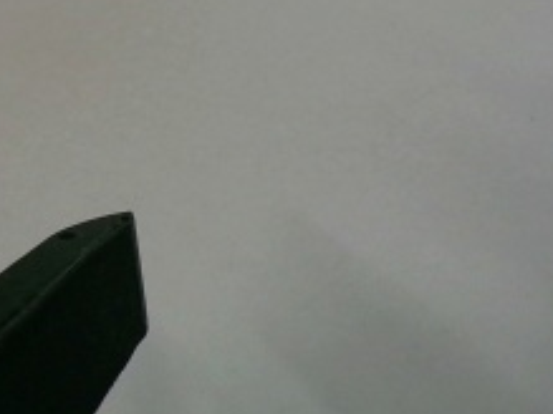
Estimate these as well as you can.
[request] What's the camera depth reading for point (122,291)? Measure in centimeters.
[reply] 8.7
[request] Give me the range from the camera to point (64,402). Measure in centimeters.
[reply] 7.4
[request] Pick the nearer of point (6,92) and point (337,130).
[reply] point (337,130)
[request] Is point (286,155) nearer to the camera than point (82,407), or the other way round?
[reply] point (82,407)
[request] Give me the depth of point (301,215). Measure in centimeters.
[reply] 14.5
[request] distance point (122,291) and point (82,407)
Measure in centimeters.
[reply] 1.7
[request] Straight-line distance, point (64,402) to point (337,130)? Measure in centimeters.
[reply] 10.5
